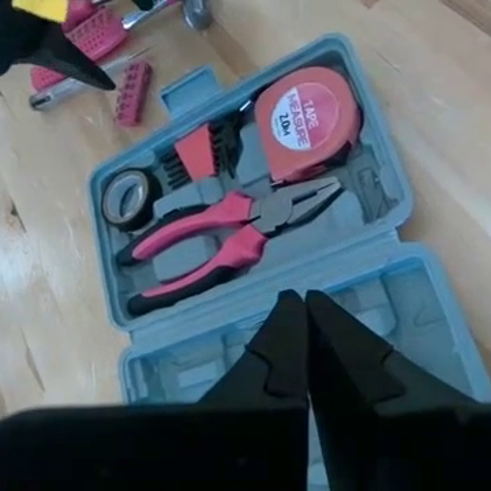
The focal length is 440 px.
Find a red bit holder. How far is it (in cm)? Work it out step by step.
Pixel: (137, 75)
Edge pixels: (125, 125), (140, 62)
Span in the image = √((140 - 125)² + (125 - 62)²) = 65 px
Physical span ≈ 5.1 cm
Distance from the camera = focal length × physical span / span in the image = 440 × 5.1 / 65 = 34.5 cm
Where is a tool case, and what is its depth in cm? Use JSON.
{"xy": [343, 257], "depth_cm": 23.1}
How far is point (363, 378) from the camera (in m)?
0.065
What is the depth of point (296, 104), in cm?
25.4
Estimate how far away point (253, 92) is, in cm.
27.7
